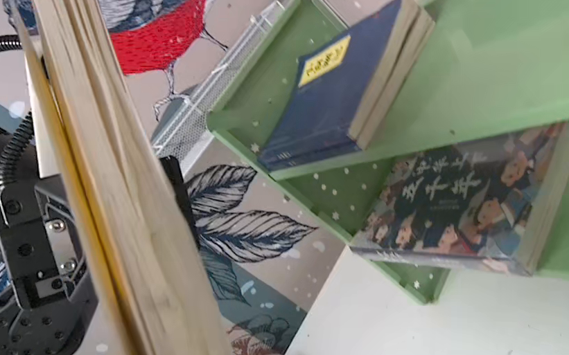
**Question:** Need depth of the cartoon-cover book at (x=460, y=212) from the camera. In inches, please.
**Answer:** 15.9 inches

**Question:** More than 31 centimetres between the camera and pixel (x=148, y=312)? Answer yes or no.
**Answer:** No

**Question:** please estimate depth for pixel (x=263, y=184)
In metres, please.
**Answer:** 0.897 metres

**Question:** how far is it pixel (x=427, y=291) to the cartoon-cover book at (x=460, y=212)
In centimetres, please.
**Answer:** 21.7 centimetres

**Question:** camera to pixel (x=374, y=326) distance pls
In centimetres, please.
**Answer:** 66.4 centimetres

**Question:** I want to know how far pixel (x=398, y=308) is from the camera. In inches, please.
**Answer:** 25.3 inches

